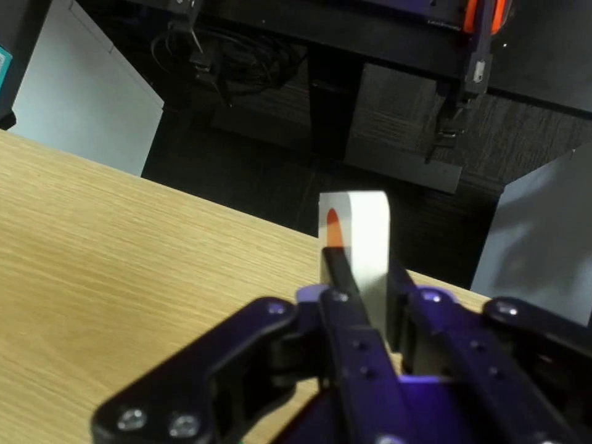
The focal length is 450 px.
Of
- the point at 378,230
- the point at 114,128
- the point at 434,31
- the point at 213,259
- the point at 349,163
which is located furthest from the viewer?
the point at 349,163

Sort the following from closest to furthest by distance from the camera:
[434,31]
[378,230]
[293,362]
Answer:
[293,362] < [378,230] < [434,31]

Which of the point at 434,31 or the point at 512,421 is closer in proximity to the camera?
the point at 512,421

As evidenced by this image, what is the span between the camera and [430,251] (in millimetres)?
1154

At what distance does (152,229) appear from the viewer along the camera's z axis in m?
0.36

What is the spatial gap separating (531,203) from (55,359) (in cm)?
86.6

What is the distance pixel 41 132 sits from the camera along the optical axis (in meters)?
0.77

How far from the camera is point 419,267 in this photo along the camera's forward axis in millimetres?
1152

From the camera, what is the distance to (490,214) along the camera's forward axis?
1.16 metres

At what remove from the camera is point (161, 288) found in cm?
35.3

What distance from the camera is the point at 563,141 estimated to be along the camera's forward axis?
1170 millimetres

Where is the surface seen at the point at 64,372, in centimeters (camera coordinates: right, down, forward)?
(-18.2, 11.8, 35.0)

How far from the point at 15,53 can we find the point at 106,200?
0.46 meters

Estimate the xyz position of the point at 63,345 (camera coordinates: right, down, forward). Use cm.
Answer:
(-18.4, 9.8, 35.2)

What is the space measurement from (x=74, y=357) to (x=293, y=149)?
89.4cm

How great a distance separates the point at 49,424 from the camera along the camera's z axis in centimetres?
34.6

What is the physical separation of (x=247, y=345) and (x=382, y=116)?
1173 mm

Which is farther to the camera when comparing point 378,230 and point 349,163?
point 349,163

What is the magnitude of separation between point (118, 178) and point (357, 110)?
3.097 ft

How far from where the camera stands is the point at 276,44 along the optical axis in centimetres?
53.6

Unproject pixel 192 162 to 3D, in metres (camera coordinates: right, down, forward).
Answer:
(-0.281, -0.161, 1.216)

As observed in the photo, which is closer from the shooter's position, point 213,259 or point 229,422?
point 229,422

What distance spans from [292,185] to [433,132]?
392 mm
